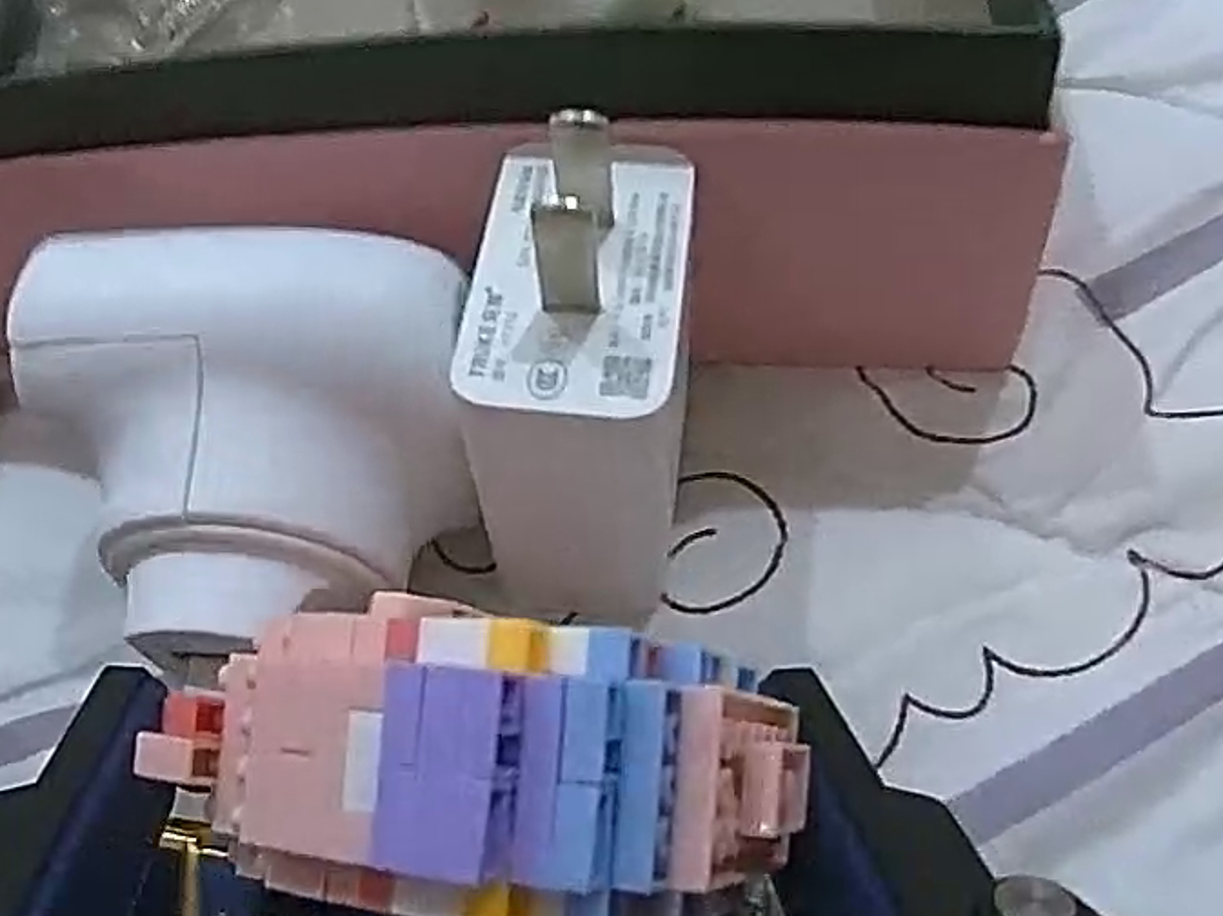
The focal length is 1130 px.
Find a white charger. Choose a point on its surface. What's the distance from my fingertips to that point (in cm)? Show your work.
Where the fingertips would meet: pixel (459, 719), depth ≈ 12.9 cm
White charger: pixel (567, 357), depth ≈ 11.6 cm
Forward = object depth - fingertip depth = 11.6 - 12.9 = -1.3 cm
Right of the fingertips ≈ 1.1 cm
Down from the fingertips ≈ -4.2 cm
Distance = √(forward² + right² + down²) = √((-1.3)² + 1.1² + (-4.2)²) = 4.5 cm
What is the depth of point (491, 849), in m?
0.075
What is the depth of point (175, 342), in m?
0.133
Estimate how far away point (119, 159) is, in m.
0.149
